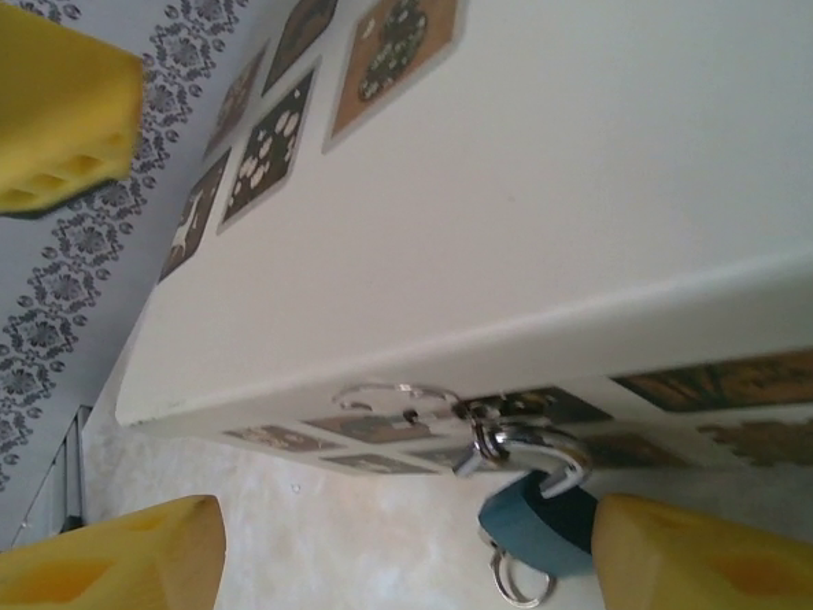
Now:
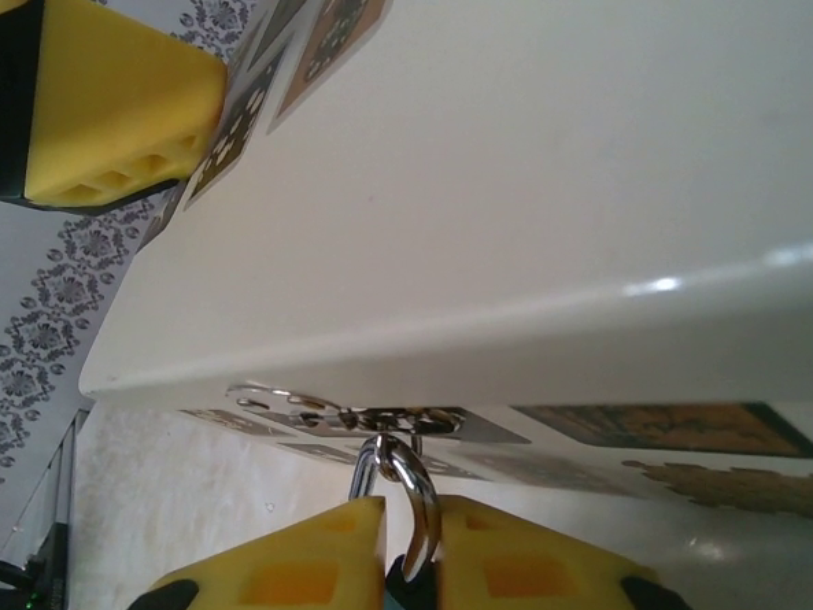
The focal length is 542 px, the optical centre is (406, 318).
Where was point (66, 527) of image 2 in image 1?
[80, 519]
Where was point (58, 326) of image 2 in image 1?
[56, 324]
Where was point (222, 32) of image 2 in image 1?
[208, 23]
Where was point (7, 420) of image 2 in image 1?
[9, 418]
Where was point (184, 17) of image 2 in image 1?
[169, 9]
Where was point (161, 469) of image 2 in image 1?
[177, 459]
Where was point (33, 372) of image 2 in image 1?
[33, 370]
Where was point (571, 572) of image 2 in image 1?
on the gripper
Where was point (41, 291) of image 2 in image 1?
[38, 289]
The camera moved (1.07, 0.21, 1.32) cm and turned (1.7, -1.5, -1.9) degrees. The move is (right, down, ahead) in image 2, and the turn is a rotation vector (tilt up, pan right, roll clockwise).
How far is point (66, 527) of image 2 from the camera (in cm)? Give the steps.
Match in image 1: (80, 519)
Lens distortion: small
With the camera's turn undone = (80, 519) rotated by (-1.7, 1.5, 1.9) degrees = (89, 524)
Shift in x = 89 - 66 = 23 px
Pixels from centre = 89 - 406 = -317 px
Depth = (focal length * move right - pixels from centre * move ahead) / shift = (542 * 1.07 - (-317) * 1.32) / 23 = (579.94 - (-418.44)) / 23 = 998.38 / 23 = 43.4 cm
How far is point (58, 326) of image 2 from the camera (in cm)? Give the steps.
Match in image 1: (56, 324)
Lens distortion: small
With the camera's turn undone = (56, 324) rotated by (-1.7, 1.5, 1.9) degrees = (75, 329)
Shift in x = 75 - 58 = 17 px
Pixels from centre = 75 - 406 = -331 px
Depth = (focal length * move right - pixels from centre * move ahead) / shift = (542 * 1.07 - (-331) * 1.32) / 17 = (579.94 - (-436.92)) / 17 = 1016.86 / 17 = 59.8 cm
